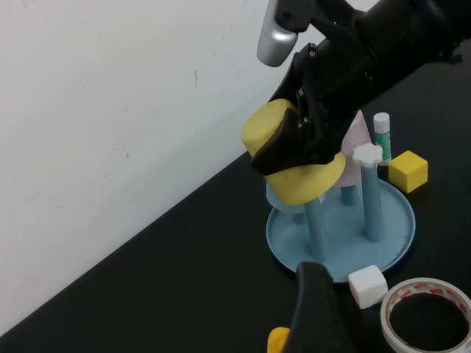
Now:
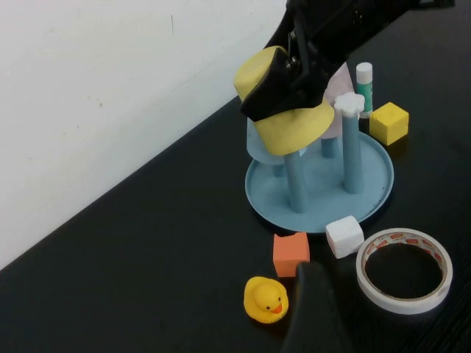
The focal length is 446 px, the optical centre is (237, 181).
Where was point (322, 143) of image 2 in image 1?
[342, 191]
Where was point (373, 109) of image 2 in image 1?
[392, 157]
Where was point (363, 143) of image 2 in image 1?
[383, 191]
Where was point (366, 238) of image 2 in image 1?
[389, 288]
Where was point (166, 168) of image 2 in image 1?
[188, 215]
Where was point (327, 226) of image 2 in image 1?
[349, 276]
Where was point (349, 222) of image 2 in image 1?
[372, 271]
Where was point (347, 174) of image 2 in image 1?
[368, 222]
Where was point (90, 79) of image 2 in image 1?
[118, 132]
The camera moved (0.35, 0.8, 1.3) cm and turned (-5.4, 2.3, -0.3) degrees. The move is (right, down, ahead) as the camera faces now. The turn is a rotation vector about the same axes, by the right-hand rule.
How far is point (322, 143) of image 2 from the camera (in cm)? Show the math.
Same point in image 1: (342, 191)
Lens distortion: small
With the camera's turn undone = (342, 191) rotated by (5.4, -2.3, 0.3) degrees = (324, 149)
Disparity in y = 149 - 143 = 6 px, too small to triangulate
Depth by eye ≈ 62.8 cm
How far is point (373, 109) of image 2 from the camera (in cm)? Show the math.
Same point in image 1: (392, 157)
Lens distortion: small
With the camera's turn undone = (392, 157) rotated by (5.4, -2.3, 0.3) degrees = (374, 116)
Disparity in y = 116 - 109 = 7 px, too small to triangulate
Depth by eye ≈ 69.8 cm
